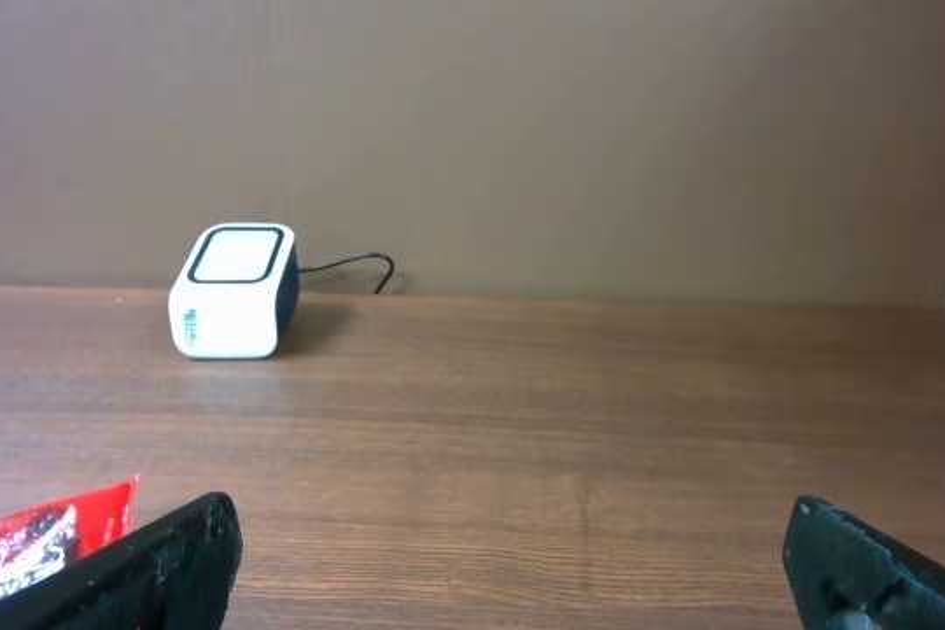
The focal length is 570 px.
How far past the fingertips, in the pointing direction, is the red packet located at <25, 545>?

Approx. 119 mm.

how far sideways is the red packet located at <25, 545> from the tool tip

Left by 226 mm.

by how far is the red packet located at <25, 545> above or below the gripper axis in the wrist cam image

Down by 135 mm.

